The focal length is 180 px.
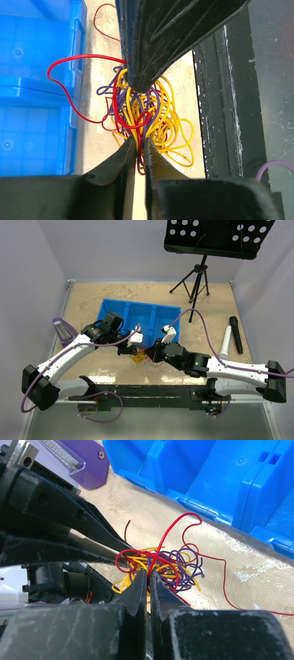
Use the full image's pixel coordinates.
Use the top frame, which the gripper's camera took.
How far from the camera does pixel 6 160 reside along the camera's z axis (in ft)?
0.915

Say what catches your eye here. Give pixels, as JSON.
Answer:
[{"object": "cables", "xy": [151, 114]}]

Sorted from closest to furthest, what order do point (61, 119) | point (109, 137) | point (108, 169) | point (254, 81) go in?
1. point (108, 169)
2. point (61, 119)
3. point (109, 137)
4. point (254, 81)

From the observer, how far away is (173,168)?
0.283 feet

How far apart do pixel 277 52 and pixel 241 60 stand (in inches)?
2.90

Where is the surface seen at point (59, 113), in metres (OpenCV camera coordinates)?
(-0.148, 0.004, 0.292)

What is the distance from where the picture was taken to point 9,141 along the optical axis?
282 millimetres

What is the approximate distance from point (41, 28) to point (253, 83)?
0.381 m

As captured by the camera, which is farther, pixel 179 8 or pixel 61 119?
pixel 61 119

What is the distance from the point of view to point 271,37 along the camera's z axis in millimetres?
328

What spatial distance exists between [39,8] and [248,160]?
42.3cm

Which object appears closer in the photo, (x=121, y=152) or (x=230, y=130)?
(x=121, y=152)

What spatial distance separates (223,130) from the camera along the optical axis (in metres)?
0.311

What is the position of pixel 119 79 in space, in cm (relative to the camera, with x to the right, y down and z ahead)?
(-2.1, -2.2, 12.4)

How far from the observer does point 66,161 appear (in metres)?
0.245

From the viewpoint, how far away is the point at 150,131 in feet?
0.460

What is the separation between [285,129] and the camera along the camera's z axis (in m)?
0.316

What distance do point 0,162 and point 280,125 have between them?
47.1cm
